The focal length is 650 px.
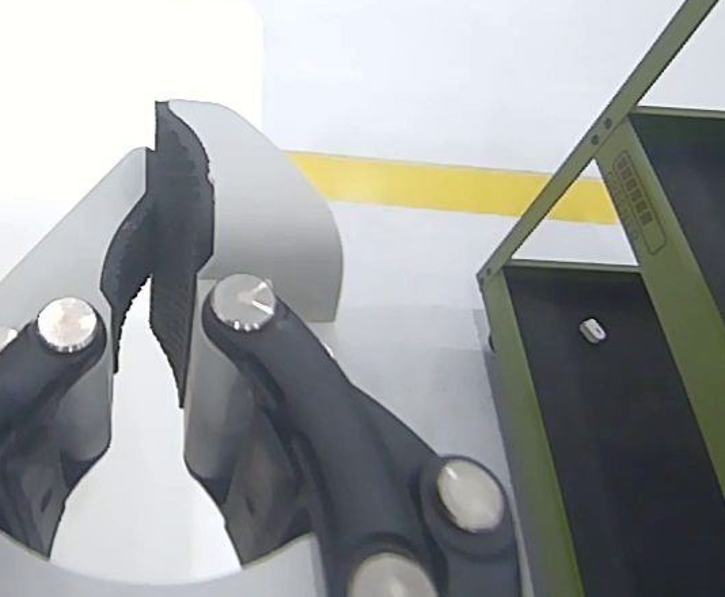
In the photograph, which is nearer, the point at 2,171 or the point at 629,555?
the point at 2,171

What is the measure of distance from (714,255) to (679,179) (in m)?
0.09

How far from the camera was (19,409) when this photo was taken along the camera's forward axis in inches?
2.86

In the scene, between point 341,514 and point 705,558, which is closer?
point 341,514

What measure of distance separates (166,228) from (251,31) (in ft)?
1.37

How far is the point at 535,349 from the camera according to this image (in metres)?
0.98

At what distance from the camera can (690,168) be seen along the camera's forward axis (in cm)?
75.9

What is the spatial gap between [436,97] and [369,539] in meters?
1.38

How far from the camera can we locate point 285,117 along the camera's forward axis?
4.174 feet

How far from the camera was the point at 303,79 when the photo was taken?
132.4 centimetres

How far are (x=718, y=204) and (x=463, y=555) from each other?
0.76m

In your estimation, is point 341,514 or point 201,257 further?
point 201,257

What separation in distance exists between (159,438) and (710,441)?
484 millimetres

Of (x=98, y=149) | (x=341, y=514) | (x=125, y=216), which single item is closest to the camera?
(x=341, y=514)

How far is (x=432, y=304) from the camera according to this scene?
3.774 ft

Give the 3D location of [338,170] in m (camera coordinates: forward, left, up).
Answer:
(1.237, 0.047, 0.231)

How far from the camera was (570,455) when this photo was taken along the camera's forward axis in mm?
924

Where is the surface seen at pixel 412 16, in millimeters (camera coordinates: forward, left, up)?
(1482, -119, 629)

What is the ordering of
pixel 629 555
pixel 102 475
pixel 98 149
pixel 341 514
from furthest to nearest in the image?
pixel 629 555 → pixel 98 149 → pixel 102 475 → pixel 341 514

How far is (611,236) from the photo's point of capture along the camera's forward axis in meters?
1.31

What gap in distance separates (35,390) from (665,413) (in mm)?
1004

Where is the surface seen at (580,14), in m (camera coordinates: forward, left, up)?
(1.593, -0.506, 0.652)

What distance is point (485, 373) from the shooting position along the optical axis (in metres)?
1.12
